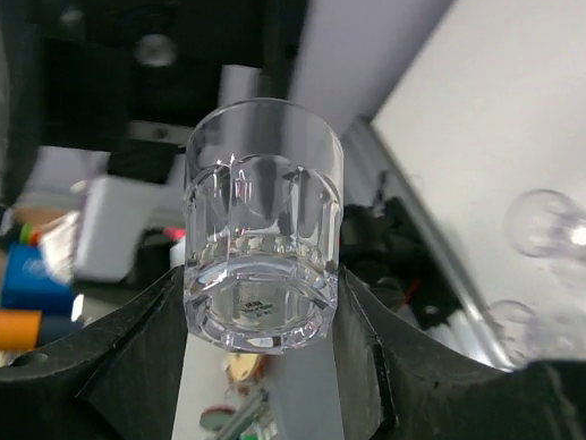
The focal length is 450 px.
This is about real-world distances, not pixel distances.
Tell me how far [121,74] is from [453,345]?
0.49 m

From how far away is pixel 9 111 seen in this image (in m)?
0.15

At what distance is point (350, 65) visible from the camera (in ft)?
2.38

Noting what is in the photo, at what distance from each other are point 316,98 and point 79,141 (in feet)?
1.92

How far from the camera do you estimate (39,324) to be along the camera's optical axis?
230.7cm

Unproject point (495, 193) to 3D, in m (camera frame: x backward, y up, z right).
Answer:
(-0.540, 0.032, 0.243)

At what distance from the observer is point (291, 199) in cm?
13.2

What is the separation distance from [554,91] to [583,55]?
42mm

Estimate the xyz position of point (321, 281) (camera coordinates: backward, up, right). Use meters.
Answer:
(-0.126, -0.017, 0.008)

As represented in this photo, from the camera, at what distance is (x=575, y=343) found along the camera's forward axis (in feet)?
1.43

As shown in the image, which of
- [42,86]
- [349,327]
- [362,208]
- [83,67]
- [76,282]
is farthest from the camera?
[362,208]

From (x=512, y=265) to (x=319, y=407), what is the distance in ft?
1.75

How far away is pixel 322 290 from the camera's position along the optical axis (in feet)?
0.41

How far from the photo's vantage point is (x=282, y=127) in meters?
0.14

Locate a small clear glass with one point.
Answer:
(263, 246)

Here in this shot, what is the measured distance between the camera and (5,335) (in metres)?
2.22

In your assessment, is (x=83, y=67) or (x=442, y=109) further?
(x=442, y=109)

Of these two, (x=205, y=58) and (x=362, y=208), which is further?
(x=362, y=208)
